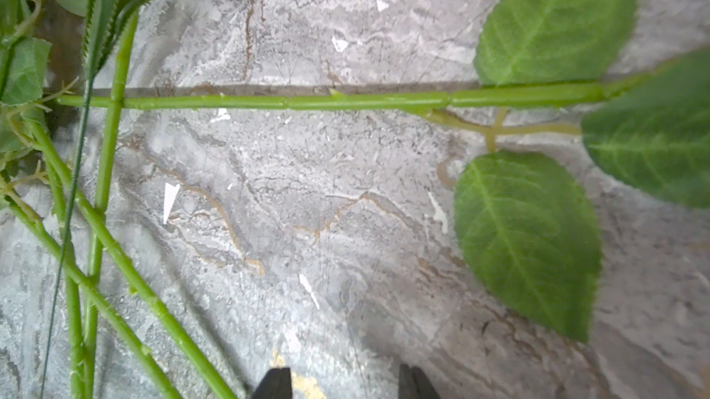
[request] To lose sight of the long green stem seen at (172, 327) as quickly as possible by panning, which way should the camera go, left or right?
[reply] right
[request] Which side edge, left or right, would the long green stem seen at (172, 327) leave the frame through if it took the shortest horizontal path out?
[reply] left
